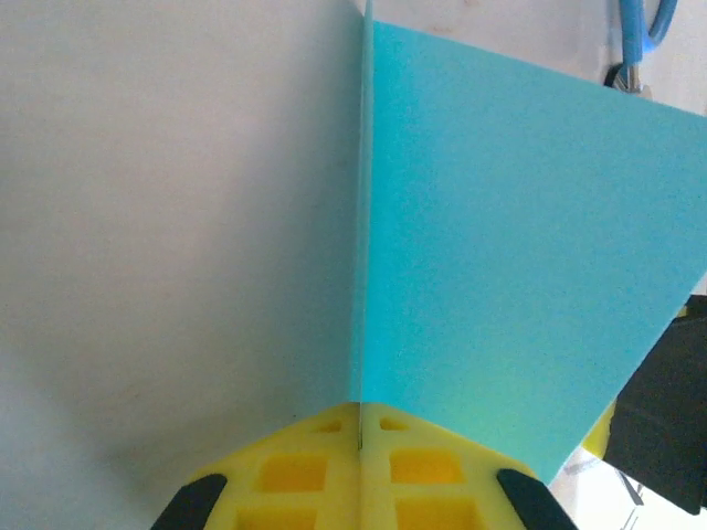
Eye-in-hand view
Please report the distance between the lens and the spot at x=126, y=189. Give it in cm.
about 7.0 cm
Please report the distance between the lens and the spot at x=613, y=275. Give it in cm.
about 9.9 cm
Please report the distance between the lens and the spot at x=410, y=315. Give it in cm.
about 11.1 cm
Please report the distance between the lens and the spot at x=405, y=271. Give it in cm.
about 10.9 cm
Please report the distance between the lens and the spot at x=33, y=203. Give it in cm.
about 6.1 cm
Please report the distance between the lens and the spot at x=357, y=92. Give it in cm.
about 10.3 cm
